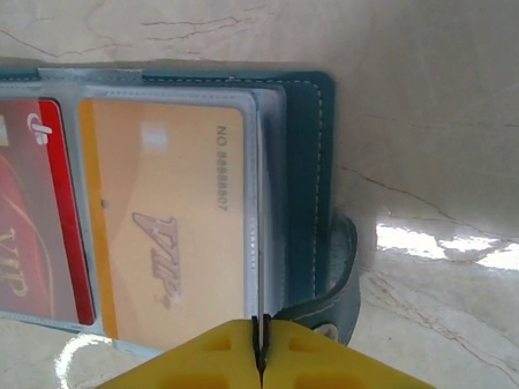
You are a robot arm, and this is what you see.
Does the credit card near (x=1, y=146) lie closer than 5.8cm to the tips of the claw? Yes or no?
no
